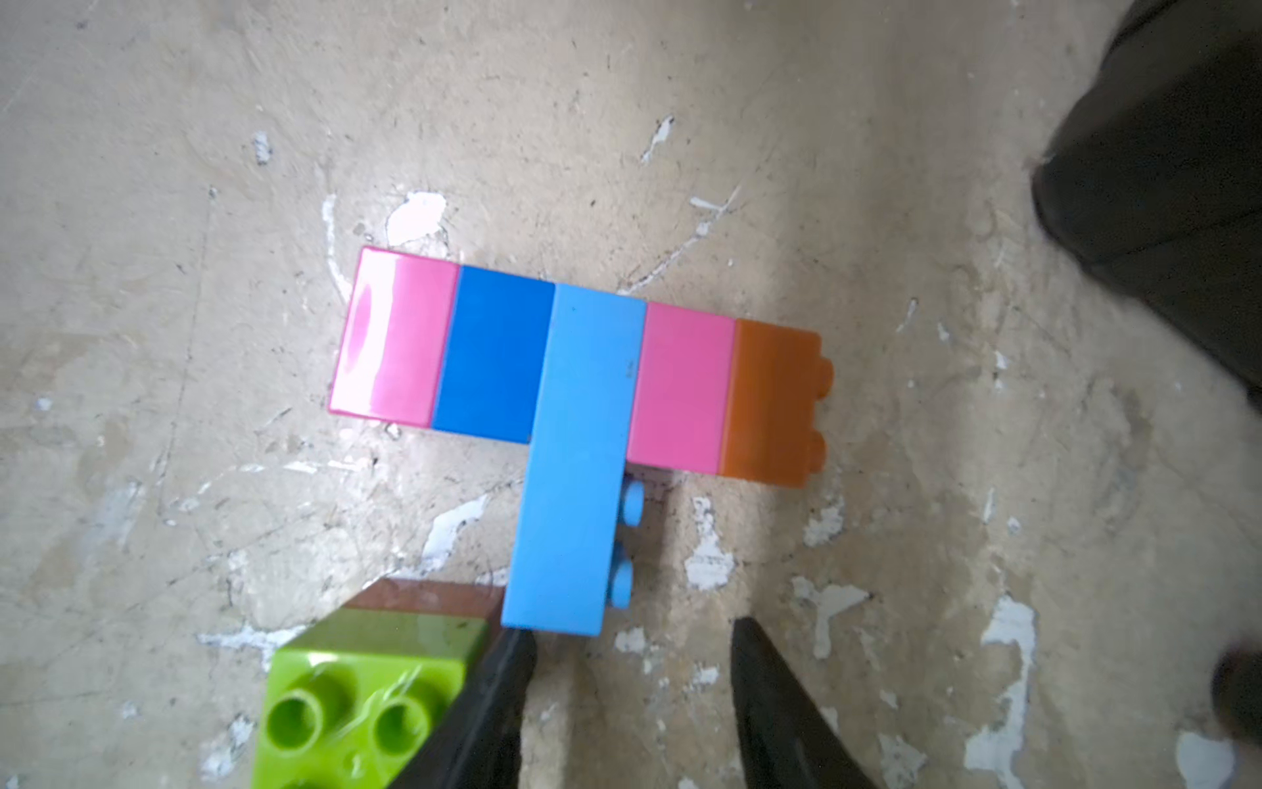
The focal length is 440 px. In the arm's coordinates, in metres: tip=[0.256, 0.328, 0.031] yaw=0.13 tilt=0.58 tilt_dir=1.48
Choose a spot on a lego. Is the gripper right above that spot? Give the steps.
Lego: at (497, 335)
Where the gripper would land: (618, 608)
Offset right in the picture ≈ -0.028 m
Offset up in the picture ≈ 0.060 m
Picture right, in the arm's axes = (cos(yaw), sin(yaw)) = (cos(0.13), sin(0.13)) = (0.992, 0.130)
Picture up, in the arm's axes = (-sin(yaw), cos(yaw)) = (-0.130, 0.992)
Move = offset right × picture right + offset up × picture up = -0.028 × (0.992, 0.130) + 0.060 × (-0.130, 0.992) = (-0.036, 0.056) m
Target = tip + move = (0.256, 0.328) + (-0.036, 0.056) = (0.220, 0.384) m
Length of the move = √((-0.036)² + 0.056²) = 0.067 m
Lined up (within 0.02 m)? 0.067 ≥ 0.02, so no
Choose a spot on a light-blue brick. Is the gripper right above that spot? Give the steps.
Light-blue brick: at (562, 551)
Where the gripper would land: (618, 608)
Offset right in the picture ≈ -0.014 m
Offset up in the picture ≈ 0.021 m
Picture right, in the arm's axes = (cos(yaw), sin(yaw)) = (cos(0.13), sin(0.13)) = (0.992, 0.130)
Picture up, in the arm's axes = (-sin(yaw), cos(yaw)) = (-0.130, 0.992)
Move = offset right × picture right + offset up × picture up = -0.014 × (0.992, 0.130) + 0.021 × (-0.130, 0.992) = (-0.017, 0.019) m
Target = tip + move = (0.256, 0.328) + (-0.017, 0.019) = (0.239, 0.347) m
Length of the move = √((-0.017)² + 0.019²) = 0.025 m
Lined up (within 0.02 m)? 0.025 ≥ 0.02, so no
